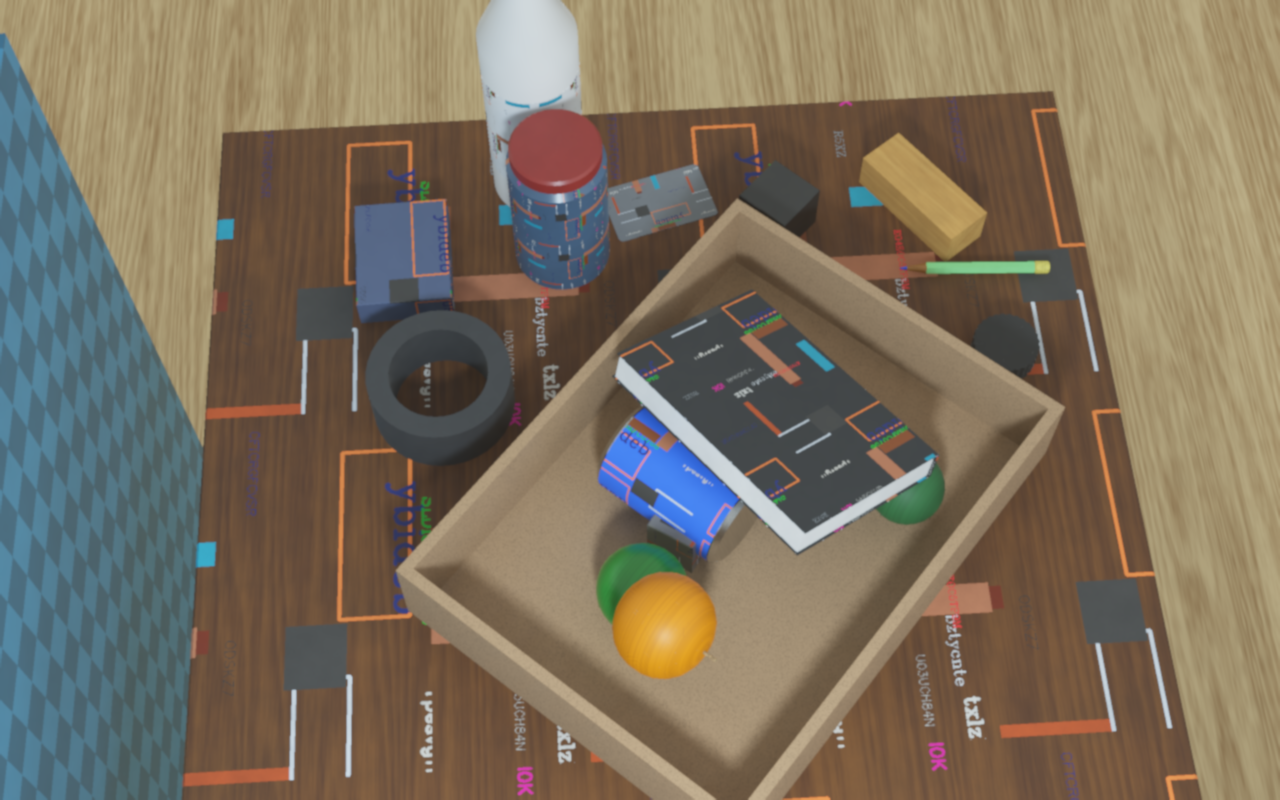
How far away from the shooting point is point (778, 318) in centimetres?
137.4

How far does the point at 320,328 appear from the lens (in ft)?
4.765

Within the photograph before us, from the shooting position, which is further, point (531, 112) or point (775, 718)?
point (531, 112)

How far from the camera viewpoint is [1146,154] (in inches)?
97.59

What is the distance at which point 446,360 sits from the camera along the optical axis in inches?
56.61

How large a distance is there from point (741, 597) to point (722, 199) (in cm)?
35.7

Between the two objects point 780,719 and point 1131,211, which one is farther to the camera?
point 1131,211

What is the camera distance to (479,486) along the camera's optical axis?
4.273ft

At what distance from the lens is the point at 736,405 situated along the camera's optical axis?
130.1cm

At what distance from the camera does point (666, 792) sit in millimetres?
1230

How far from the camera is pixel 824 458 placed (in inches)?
50.32

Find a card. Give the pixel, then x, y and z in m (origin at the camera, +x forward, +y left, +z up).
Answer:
[659, 203], at (1.508, -0.016, 0.163)

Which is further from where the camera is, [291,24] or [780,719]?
[291,24]

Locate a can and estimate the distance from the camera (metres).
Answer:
(672, 486), 1.306 metres

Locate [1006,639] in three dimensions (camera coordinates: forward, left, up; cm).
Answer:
(132.5, -26.8, -17.5)

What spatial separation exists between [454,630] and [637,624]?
152mm

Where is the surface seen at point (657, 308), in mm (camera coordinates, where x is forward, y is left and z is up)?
(1385, -13, 70)

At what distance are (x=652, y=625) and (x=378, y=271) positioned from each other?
40.9cm

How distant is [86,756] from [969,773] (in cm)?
75.6
